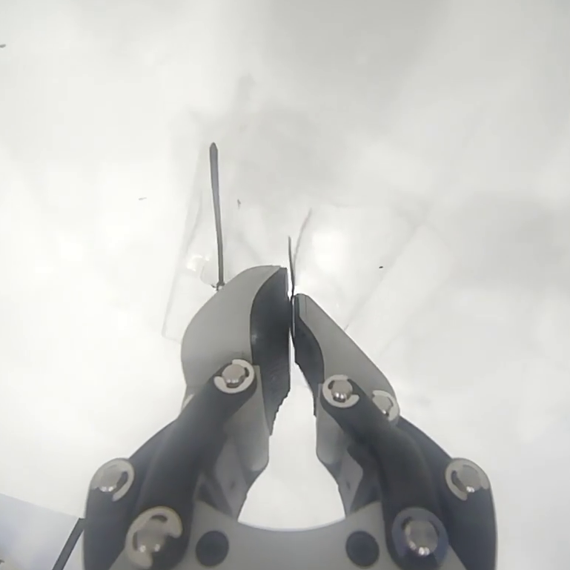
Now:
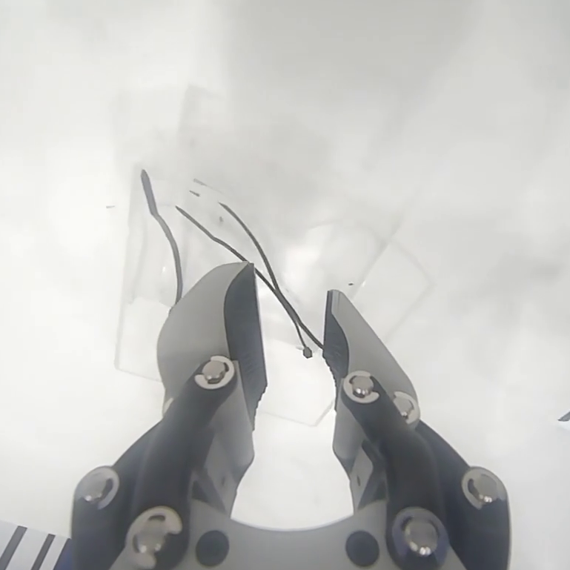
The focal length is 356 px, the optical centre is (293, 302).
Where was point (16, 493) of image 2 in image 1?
[72, 483]
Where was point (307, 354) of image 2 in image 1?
hidden
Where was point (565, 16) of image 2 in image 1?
out of view
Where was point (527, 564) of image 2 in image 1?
out of view
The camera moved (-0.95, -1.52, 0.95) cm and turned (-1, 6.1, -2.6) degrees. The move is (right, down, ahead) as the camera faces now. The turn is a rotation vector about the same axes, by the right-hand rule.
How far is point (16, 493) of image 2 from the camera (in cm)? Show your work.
In image 1: (72, 483)
Lens distortion: too large to triangulate
Estimated depth ≈ 37.4 cm
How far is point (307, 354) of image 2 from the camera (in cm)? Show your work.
In image 1: hidden, so can't triangulate
Estimated depth ≈ 19.4 cm
